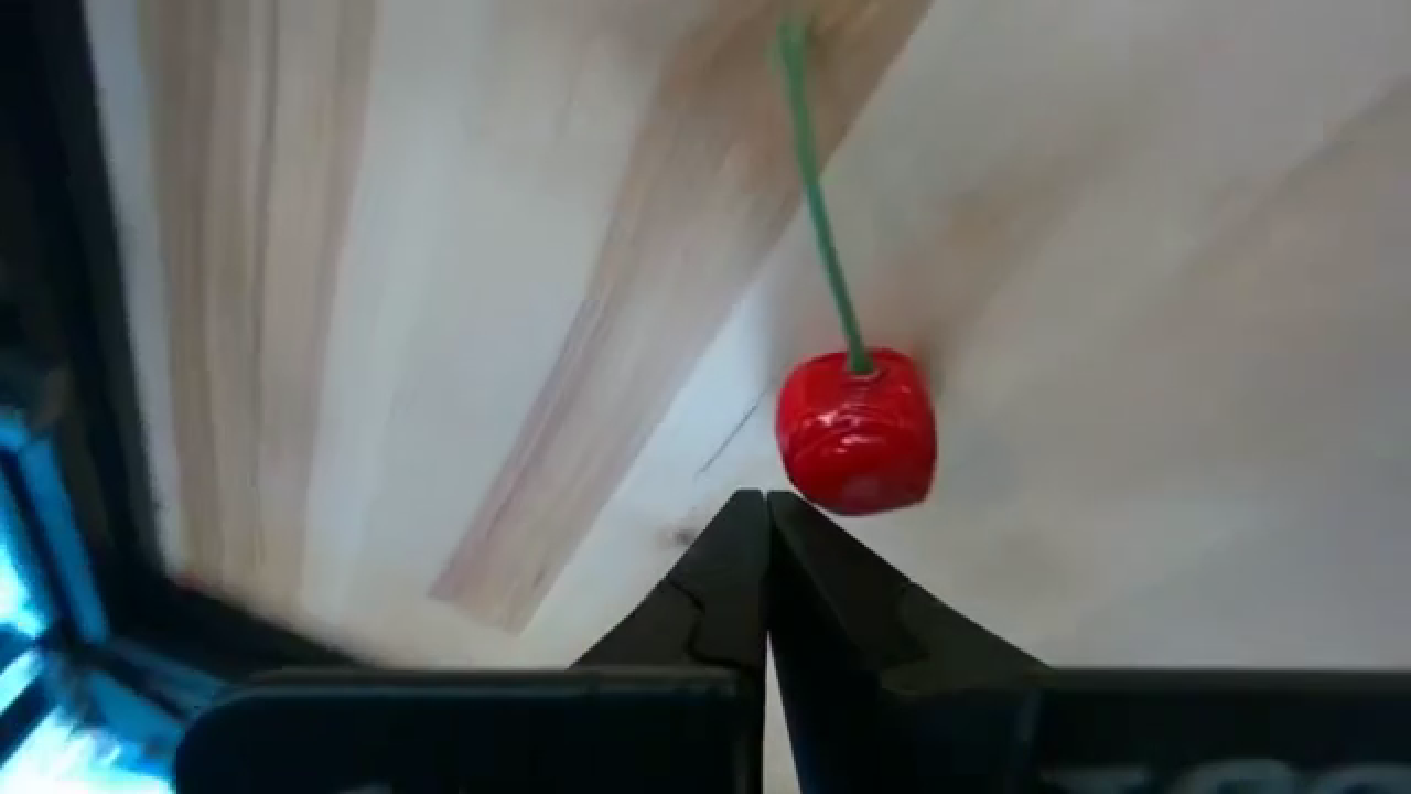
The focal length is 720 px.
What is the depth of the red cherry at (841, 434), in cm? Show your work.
Actual size ≈ 2.1 cm
Opposite edges: (779, 441), (933, 425)
Apparent size = √((933 − 779)² + (441 − 425)²) = 155 px
Depth = focal length × actual size ÷ apparent size = 720 × 2.1 ÷ 155 = 9.8 cm
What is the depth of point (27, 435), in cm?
11.3
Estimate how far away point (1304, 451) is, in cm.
10.3
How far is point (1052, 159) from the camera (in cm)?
8.5
